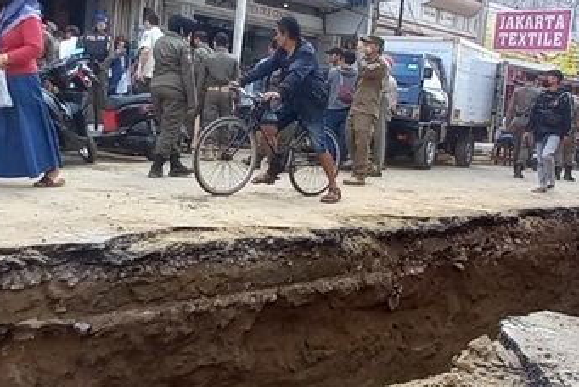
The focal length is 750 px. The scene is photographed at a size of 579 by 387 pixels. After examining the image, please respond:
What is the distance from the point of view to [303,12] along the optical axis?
53.0 ft

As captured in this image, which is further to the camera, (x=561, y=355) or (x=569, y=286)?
(x=569, y=286)

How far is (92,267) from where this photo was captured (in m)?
3.56

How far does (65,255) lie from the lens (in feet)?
11.4

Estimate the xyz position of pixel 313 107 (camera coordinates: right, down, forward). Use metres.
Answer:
(0.19, -0.73, 6.38)

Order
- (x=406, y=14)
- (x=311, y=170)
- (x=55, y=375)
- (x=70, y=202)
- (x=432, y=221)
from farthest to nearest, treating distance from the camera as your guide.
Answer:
1. (x=406, y=14)
2. (x=311, y=170)
3. (x=432, y=221)
4. (x=70, y=202)
5. (x=55, y=375)

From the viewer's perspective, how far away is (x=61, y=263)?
3.45 metres

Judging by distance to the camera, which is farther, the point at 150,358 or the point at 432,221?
the point at 432,221

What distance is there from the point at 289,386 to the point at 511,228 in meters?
2.78

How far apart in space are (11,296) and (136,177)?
11.2ft

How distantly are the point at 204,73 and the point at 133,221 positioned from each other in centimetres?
282

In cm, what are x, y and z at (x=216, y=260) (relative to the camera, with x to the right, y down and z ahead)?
(-41, 36, 412)

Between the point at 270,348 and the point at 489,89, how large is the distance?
1121 centimetres

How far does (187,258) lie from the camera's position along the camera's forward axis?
13.0 feet

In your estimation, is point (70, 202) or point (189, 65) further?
point (189, 65)

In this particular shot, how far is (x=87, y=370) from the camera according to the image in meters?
3.51

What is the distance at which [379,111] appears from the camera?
826 cm

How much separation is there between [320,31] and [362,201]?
421 inches

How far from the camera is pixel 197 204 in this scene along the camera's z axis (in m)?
5.33

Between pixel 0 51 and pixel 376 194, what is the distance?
3876 mm

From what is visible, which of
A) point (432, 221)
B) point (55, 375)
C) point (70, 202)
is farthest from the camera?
point (432, 221)

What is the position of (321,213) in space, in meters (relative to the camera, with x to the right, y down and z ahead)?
(0.23, 0.14, 5.62)

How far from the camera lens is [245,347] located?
4.30 m
